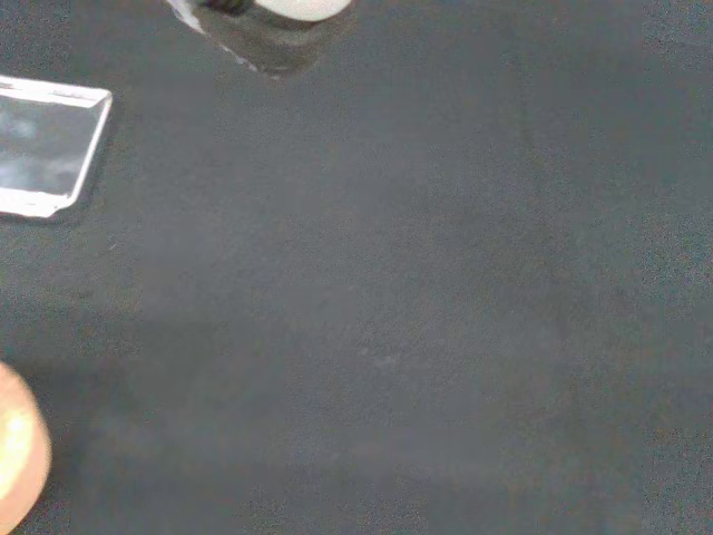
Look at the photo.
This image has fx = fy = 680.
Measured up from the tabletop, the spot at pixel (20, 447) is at 0.033 m.
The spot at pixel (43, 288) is 0.000 m above the tabletop.
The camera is 0.297 m above the tabletop.
